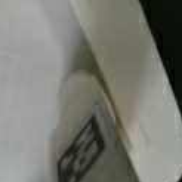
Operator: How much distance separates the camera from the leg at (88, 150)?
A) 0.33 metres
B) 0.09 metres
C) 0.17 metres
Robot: B
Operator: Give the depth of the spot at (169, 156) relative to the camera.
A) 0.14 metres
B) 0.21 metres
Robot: A
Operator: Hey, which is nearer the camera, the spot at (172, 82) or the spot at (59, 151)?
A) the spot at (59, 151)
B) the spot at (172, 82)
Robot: A
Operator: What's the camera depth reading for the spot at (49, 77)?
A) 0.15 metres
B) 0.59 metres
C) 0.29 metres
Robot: A
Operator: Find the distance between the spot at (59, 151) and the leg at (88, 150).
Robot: 0.02 metres
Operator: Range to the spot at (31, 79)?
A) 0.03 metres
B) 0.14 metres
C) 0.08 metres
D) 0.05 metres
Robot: B
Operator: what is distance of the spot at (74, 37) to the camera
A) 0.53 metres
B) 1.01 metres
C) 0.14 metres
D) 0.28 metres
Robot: C
